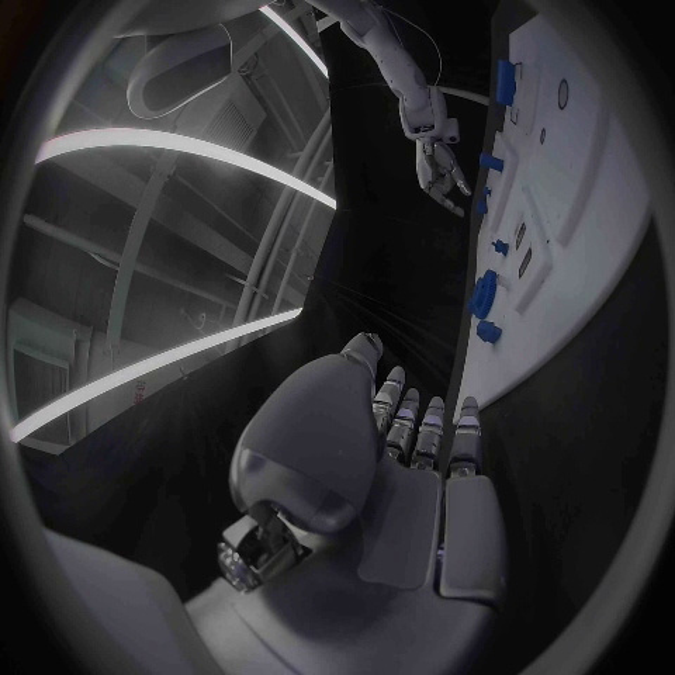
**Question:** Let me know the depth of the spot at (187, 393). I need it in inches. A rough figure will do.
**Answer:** around 29in

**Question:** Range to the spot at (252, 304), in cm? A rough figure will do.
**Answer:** around 219cm

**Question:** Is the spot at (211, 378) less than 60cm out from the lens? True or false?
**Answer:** false

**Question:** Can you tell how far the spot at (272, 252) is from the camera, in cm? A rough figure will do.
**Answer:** around 223cm

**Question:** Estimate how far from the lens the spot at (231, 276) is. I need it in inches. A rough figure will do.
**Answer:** around 85in

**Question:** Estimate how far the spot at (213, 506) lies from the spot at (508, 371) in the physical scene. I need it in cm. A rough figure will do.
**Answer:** around 71cm

